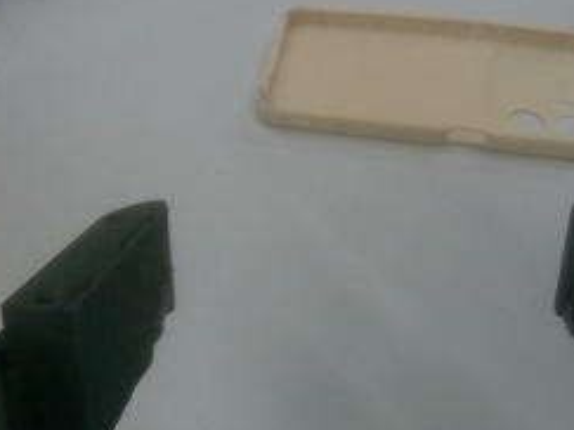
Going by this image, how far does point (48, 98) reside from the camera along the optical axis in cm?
26.0

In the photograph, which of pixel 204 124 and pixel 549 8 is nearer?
pixel 204 124

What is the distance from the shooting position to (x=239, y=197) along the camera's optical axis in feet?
0.721

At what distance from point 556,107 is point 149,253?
21.6 centimetres

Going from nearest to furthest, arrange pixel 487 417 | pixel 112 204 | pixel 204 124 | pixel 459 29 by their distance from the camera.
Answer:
pixel 487 417 → pixel 112 204 → pixel 204 124 → pixel 459 29

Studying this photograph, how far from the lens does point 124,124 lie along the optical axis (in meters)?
0.247

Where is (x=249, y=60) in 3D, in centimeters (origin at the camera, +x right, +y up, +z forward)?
(-1.9, 8.1, 26.6)

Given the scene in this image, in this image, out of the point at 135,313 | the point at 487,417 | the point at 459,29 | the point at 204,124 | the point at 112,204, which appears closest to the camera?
the point at 135,313

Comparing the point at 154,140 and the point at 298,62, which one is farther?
the point at 298,62

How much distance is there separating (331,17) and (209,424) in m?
0.210

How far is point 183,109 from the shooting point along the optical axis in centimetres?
25.0

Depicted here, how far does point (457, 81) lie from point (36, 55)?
0.724 ft

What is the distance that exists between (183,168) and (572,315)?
17.4cm

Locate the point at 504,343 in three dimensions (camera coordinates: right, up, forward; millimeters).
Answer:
(76, -45, 177)

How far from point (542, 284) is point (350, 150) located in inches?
3.79

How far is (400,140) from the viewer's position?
231 mm

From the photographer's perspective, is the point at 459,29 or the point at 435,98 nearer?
the point at 435,98

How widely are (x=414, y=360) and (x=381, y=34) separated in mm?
175

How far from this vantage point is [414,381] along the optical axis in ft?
0.570

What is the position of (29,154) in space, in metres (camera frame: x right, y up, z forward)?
(-0.117, 0.028, 0.240)

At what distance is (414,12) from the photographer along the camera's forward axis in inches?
10.59

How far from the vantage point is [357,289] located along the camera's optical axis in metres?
0.193

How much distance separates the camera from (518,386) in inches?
6.66
